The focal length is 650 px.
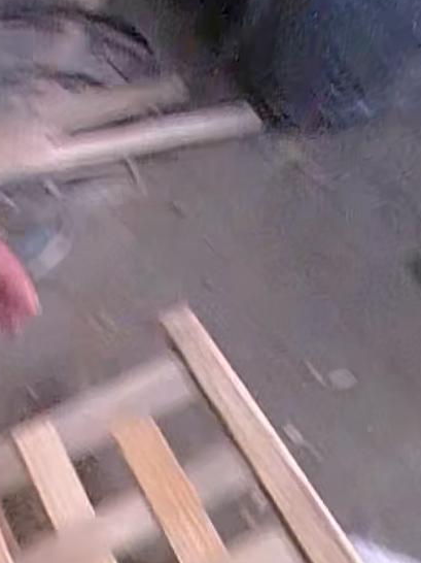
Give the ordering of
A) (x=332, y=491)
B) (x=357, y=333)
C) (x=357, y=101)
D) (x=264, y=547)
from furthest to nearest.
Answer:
(x=357, y=101)
(x=357, y=333)
(x=332, y=491)
(x=264, y=547)

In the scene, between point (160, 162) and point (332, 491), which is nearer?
point (332, 491)

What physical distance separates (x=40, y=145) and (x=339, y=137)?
281 millimetres

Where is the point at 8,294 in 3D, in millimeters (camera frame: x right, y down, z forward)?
(-100, 7, 321)

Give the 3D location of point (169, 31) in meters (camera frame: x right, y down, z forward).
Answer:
(-0.043, -0.247, 0.695)

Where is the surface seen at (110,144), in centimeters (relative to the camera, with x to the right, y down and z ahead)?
(-9.3, -12.4, 62.2)

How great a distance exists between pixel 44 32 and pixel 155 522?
603 millimetres

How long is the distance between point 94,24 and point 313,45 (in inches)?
9.53

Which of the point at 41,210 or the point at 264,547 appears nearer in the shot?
the point at 264,547

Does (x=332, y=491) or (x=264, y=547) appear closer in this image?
(x=264, y=547)

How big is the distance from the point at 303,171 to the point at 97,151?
205 millimetres

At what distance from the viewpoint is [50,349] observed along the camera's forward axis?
0.506 m

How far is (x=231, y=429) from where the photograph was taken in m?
0.368

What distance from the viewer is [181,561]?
0.330m

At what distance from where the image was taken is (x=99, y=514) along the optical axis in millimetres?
346

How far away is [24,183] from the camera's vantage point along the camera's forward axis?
1.955 ft

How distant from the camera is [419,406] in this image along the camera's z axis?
46.0 centimetres

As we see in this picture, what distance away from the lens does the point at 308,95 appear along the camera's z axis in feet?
2.110

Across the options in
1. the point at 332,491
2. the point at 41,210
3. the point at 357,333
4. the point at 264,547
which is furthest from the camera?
the point at 41,210

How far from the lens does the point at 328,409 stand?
465mm

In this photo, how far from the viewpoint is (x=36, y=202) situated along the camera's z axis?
0.593 metres

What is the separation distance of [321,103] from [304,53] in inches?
1.84

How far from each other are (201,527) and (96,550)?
59 millimetres
